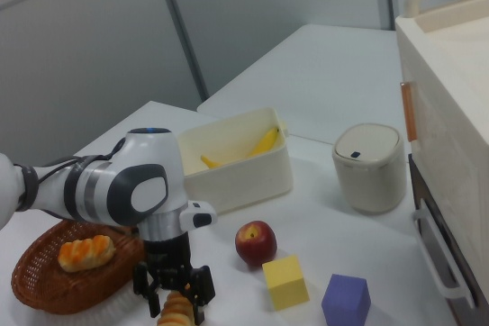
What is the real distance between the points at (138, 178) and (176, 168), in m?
0.10
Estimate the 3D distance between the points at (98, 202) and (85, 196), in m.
0.03
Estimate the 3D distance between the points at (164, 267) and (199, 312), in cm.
10.6
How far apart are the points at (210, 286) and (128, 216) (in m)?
0.22
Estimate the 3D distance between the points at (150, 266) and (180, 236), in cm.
6.8
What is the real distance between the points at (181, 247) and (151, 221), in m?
0.07
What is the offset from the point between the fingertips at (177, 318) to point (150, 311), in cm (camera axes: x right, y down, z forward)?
-4.9, -1.1, 0.5
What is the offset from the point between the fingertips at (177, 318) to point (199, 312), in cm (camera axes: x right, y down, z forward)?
4.3, -2.0, -3.1
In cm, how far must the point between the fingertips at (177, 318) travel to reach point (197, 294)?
6.7
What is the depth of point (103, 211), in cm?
78.3
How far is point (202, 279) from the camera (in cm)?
91.3
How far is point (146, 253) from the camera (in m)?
0.91
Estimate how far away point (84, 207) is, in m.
0.80
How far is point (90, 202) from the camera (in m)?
0.79
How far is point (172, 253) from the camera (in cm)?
90.4
